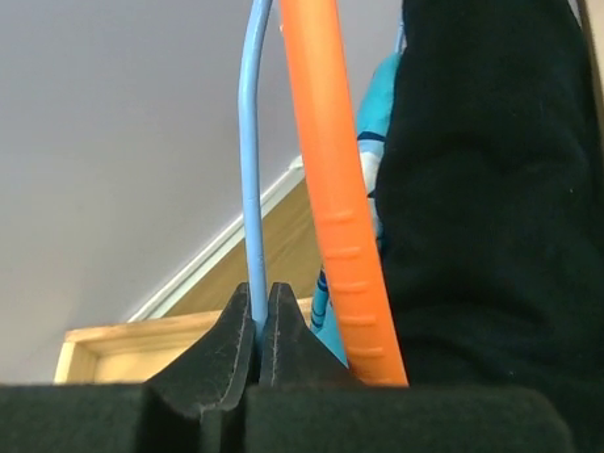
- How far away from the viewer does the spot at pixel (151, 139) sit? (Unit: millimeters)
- ~536 mm
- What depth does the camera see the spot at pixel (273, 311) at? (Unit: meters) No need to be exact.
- ~0.12 m
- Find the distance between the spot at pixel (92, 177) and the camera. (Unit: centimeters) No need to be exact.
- ~51 cm
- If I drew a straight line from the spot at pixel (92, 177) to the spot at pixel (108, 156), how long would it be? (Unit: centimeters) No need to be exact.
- ~3 cm
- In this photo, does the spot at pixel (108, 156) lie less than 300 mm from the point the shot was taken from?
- nope
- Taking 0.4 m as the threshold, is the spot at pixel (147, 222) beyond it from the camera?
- yep
